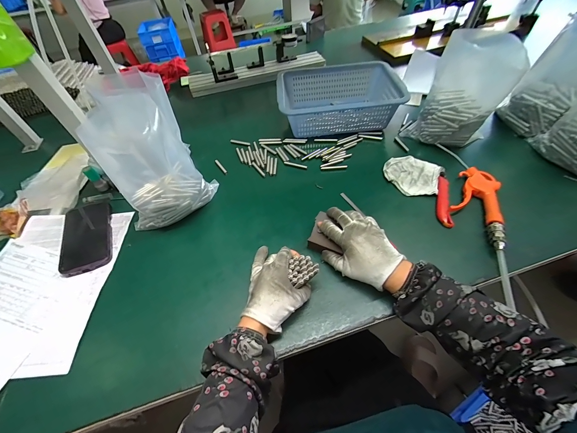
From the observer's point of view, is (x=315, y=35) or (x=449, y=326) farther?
(x=315, y=35)

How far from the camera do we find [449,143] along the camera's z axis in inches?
22.79

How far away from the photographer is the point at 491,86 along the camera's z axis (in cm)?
48.4

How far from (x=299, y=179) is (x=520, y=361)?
0.440 meters

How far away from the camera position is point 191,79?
2.878 feet

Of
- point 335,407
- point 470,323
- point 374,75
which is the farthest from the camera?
point 374,75

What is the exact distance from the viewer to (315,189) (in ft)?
1.741

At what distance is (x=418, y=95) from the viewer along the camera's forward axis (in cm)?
74.1

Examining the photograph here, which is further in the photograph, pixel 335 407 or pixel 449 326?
pixel 335 407

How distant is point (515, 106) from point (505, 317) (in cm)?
56.8

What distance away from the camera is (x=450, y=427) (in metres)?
0.382

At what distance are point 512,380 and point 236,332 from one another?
0.317 m

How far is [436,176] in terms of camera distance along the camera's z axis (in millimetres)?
519

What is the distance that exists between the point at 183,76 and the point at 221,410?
1045 millimetres

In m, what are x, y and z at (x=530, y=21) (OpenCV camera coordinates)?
(0.927, -0.748, 0.941)

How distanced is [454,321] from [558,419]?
4.24 inches

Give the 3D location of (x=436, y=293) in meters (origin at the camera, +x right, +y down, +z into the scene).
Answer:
(0.195, 0.102, 0.324)

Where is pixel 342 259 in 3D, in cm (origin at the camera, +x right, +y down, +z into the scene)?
(8.4, 6.6, 38.0)

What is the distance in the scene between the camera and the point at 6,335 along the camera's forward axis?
0.377 metres

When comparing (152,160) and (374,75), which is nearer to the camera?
(152,160)

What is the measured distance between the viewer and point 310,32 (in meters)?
1.094

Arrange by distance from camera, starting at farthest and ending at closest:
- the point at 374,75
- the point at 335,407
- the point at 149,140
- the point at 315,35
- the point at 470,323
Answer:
the point at 315,35 → the point at 374,75 → the point at 335,407 → the point at 149,140 → the point at 470,323

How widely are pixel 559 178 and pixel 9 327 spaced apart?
107.0 centimetres
